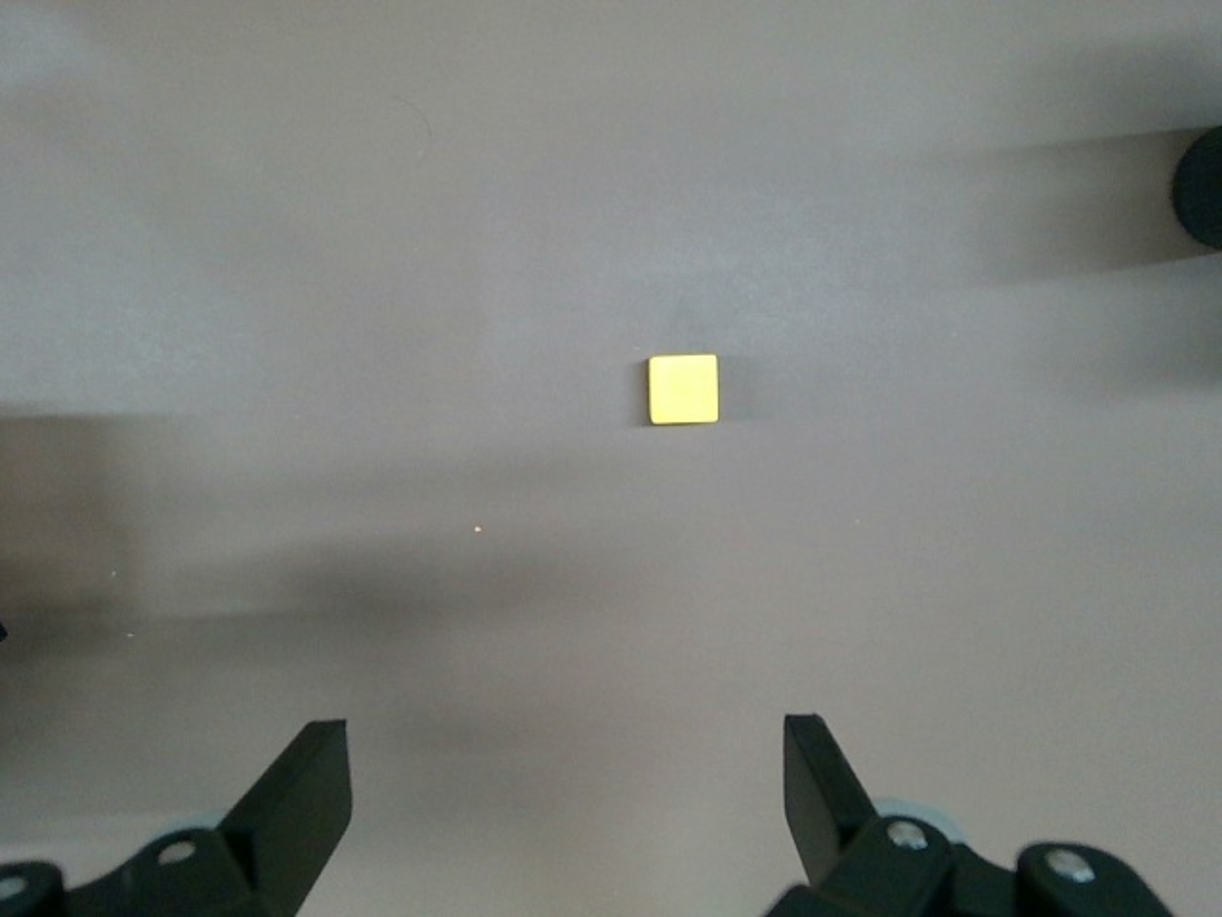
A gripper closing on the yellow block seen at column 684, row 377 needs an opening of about 5.0 centimetres.
